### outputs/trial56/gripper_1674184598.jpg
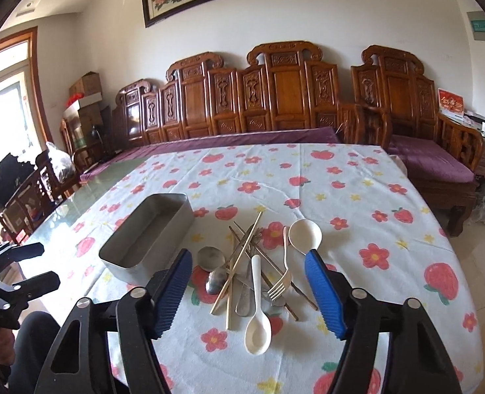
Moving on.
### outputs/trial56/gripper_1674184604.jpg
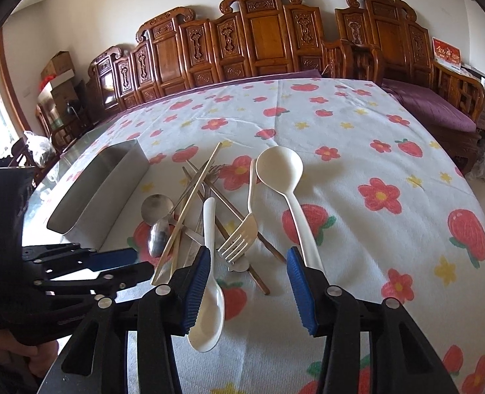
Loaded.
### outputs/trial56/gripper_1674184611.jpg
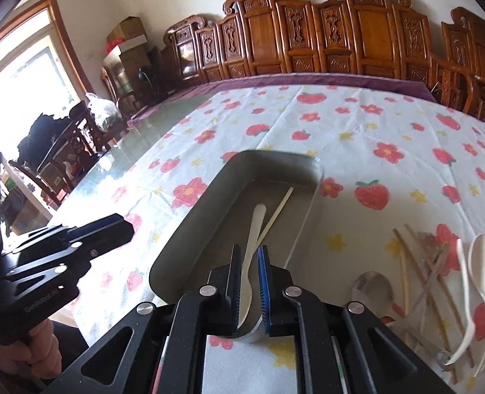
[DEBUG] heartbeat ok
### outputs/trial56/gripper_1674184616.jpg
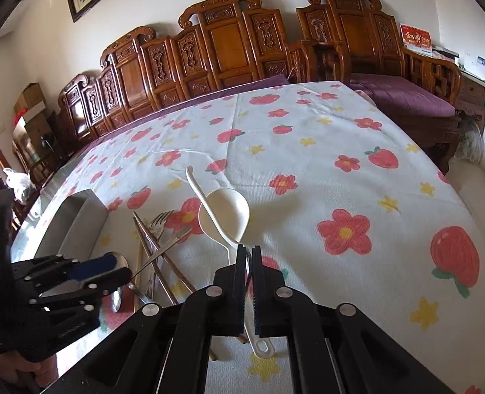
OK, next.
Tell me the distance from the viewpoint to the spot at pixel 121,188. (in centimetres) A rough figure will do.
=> 35
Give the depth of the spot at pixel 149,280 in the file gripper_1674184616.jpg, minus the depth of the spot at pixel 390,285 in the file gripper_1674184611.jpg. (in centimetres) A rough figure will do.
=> 5
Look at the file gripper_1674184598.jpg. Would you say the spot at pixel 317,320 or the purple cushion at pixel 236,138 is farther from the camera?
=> purple cushion at pixel 236,138
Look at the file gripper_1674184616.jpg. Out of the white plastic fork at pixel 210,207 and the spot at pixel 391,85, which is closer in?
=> white plastic fork at pixel 210,207
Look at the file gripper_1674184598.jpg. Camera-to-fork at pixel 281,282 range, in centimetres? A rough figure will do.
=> 24
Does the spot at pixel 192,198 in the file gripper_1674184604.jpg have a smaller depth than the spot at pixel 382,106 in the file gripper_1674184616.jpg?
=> yes
